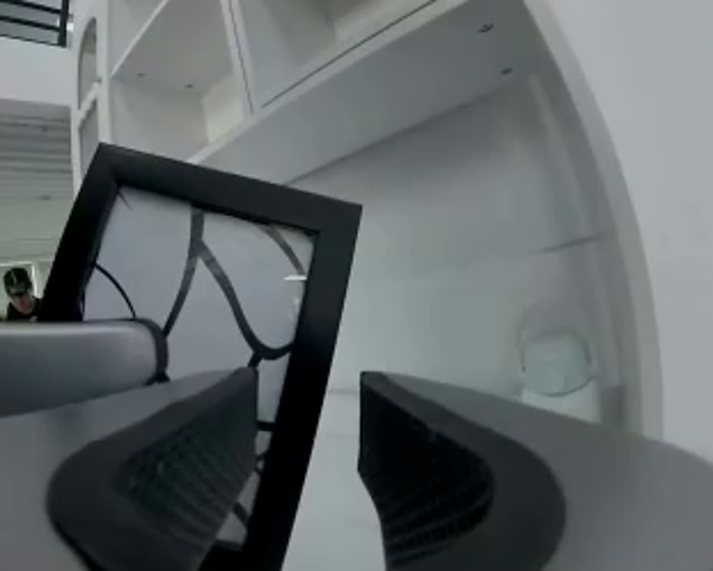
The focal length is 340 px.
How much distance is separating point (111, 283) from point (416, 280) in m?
0.488

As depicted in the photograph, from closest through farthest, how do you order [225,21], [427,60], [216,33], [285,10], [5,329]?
[5,329] → [427,60] → [225,21] → [285,10] → [216,33]

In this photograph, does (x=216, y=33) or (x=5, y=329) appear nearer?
(x=5, y=329)

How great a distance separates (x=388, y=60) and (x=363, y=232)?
0.338 m

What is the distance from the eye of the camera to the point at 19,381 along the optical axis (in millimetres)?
75

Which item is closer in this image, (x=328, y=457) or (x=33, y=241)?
(x=328, y=457)

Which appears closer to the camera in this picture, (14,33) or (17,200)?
(14,33)

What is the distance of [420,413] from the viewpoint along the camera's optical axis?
0.297ft

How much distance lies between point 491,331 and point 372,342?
0.682ft

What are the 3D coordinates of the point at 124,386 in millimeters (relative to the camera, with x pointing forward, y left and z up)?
(97, 72, -35)

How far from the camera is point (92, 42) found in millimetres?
579

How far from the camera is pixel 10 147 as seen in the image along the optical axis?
1.634 meters

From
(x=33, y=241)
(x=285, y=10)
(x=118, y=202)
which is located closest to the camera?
(x=118, y=202)

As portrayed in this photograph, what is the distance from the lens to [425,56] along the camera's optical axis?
0.918 ft

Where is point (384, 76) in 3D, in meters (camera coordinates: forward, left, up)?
(0.304, -0.032, 0.204)

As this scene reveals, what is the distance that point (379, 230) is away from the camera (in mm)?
575

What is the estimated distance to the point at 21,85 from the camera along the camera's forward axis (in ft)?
3.919

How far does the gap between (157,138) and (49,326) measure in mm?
709

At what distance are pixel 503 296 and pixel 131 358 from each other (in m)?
0.488

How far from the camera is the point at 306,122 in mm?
372

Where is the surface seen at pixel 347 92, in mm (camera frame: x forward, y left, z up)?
(320, 6, 197)

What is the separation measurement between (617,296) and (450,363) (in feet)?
0.853

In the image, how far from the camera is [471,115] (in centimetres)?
45.4
